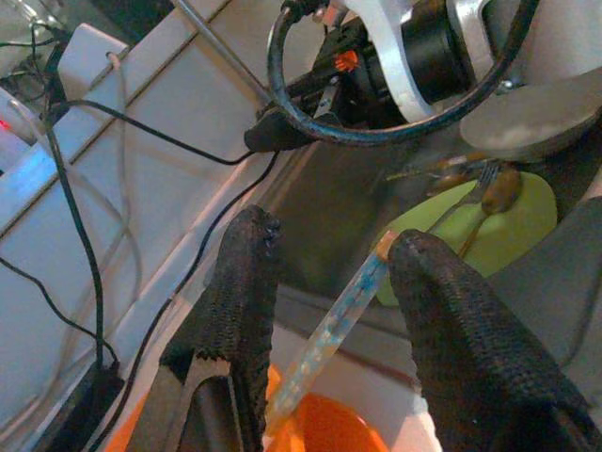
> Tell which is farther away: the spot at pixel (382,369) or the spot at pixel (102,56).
The spot at pixel (102,56) is further.
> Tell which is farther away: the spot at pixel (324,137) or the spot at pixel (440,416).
The spot at pixel (324,137) is further.
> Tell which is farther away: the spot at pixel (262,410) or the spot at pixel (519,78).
The spot at pixel (519,78) is further.
